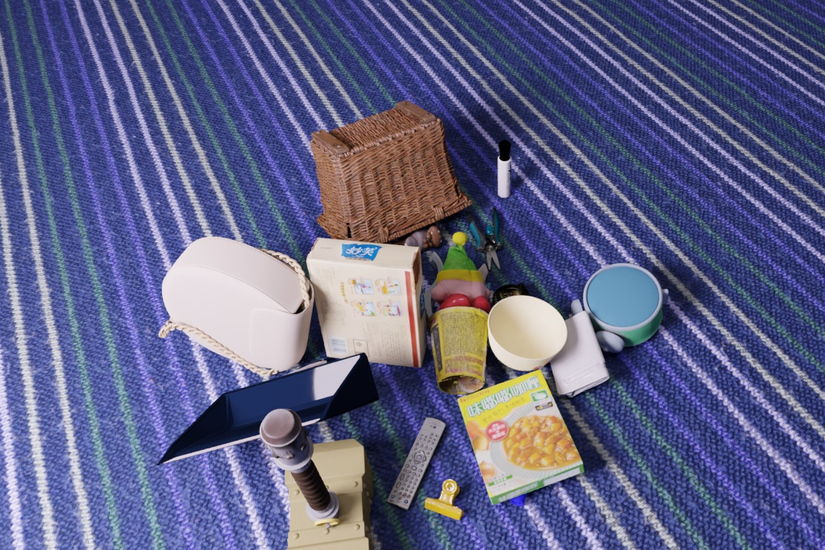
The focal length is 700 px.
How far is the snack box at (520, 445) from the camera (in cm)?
97.5
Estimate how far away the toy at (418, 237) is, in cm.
123.4
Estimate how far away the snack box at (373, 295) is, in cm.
103.7
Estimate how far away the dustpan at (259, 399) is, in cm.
96.1
